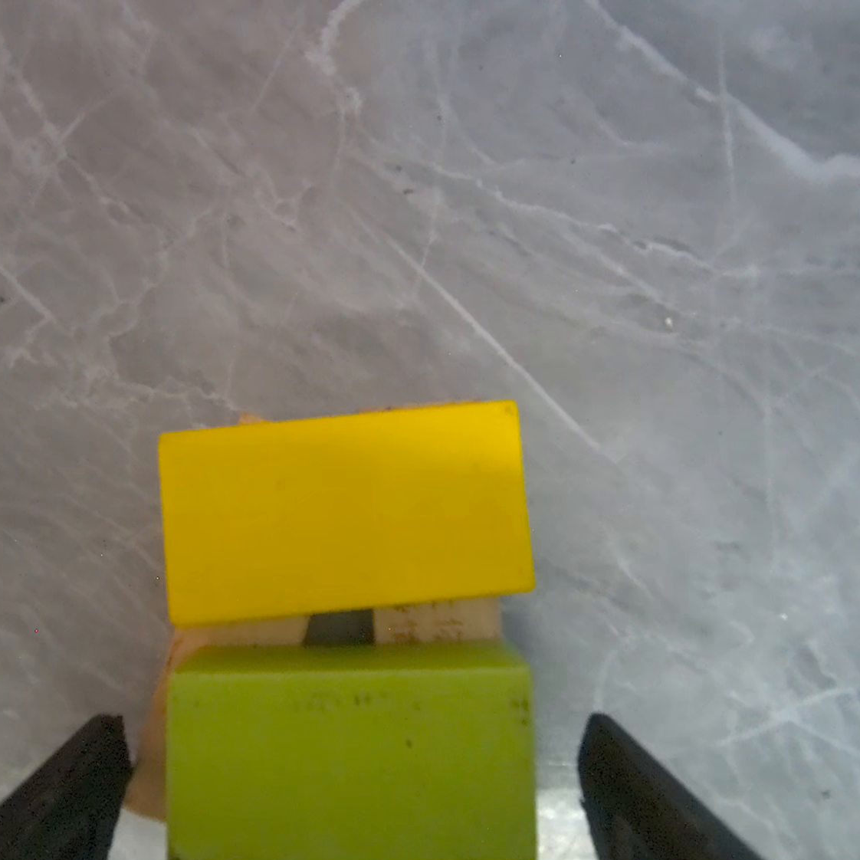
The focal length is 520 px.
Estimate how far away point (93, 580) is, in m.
0.12
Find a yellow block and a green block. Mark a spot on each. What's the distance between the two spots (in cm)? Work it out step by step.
Yellow block: at (352, 512), depth ≈ 8.7 cm
Green block: at (358, 755), depth ≈ 8.5 cm
Gap in the image plane ≈ 3.7 cm
Depth gap = 8.7 - 8.5 = 0.2 cm
Total distance = √(gap in the image plane² + depth gap²) = √(3.7² + 0.2²) = 3.7 cm
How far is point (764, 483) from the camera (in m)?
0.11
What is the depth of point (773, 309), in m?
0.12
